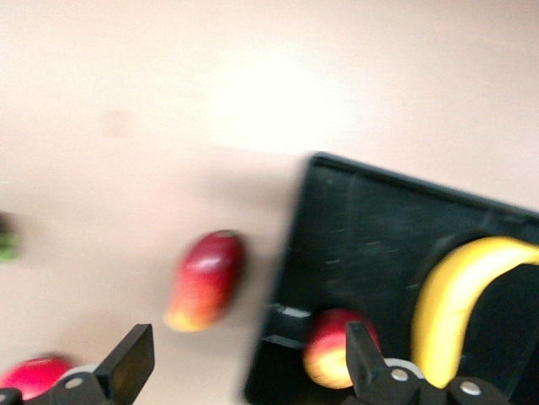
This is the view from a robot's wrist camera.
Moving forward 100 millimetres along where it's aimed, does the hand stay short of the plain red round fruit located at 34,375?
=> yes
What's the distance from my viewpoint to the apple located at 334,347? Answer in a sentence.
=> The estimated depth of the apple located at 334,347 from the camera is 322 millimetres.
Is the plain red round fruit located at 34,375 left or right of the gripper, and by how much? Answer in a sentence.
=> The lateral offset of the plain red round fruit located at 34,375 from the gripper fingertips is 268 millimetres to the left.
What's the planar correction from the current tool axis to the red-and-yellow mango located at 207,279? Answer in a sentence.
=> Move the gripper 54 millimetres to the left and 25 millimetres down.
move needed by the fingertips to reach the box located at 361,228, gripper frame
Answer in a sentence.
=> To bring the fingertips to the box located at 361,228, the gripper must move 108 millimetres to the right, 21 millimetres up and 197 millimetres forward.
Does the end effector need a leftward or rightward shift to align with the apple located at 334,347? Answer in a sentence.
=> Compared with the jaws, the apple located at 334,347 is off to the right.
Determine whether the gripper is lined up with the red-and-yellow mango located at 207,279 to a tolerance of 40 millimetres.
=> no
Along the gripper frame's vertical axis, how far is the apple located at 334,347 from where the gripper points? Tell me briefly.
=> Go 91 millimetres down.
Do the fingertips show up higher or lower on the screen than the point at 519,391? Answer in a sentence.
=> In the photo, the fingertips appear higher than the point at 519,391.
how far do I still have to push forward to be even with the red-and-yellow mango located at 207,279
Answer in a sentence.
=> The approach depth from the fingertips to the red-and-yellow mango located at 207,279 is about 159 millimetres.
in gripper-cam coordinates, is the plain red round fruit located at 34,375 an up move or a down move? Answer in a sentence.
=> The gripper, to aim squarely at the plain red round fruit located at 34,375, must move in the image down.
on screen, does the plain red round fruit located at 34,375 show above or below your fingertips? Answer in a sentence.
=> In the image, the plain red round fruit located at 34,375 is below the fingertips.
